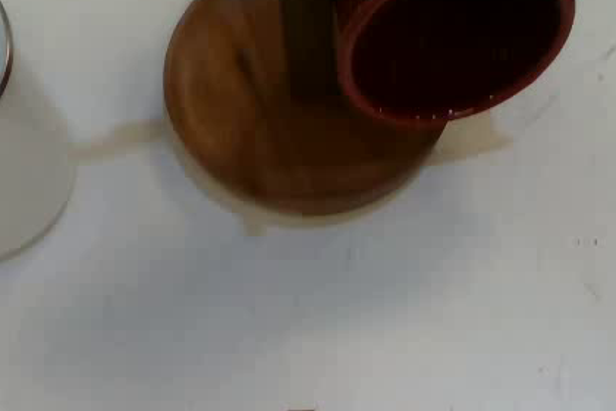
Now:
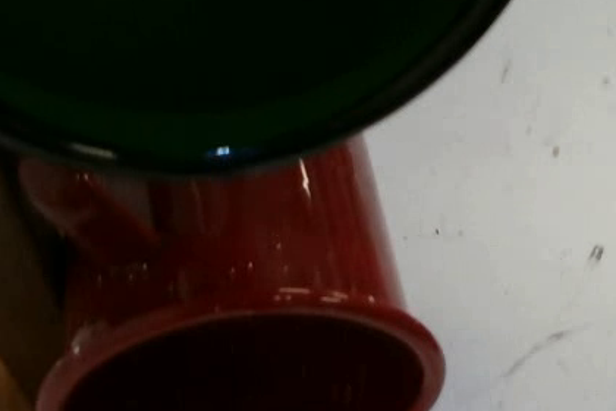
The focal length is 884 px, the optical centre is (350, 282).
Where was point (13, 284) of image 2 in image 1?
out of view
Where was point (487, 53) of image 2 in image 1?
out of view
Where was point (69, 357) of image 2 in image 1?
[363, 0]
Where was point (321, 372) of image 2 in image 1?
[483, 45]
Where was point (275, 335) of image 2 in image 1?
[449, 26]
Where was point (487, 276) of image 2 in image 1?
out of view
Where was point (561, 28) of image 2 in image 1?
out of view
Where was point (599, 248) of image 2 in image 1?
out of view
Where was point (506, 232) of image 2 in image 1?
out of view
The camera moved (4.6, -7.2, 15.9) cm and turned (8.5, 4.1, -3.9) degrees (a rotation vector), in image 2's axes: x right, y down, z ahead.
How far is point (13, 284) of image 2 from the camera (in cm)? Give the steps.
In image 1: out of view, so can't triangulate
Depth by eye ≈ 21.9 cm
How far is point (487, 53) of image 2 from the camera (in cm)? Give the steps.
In image 1: out of view, so can't triangulate
Depth by eye ≈ 39.5 cm
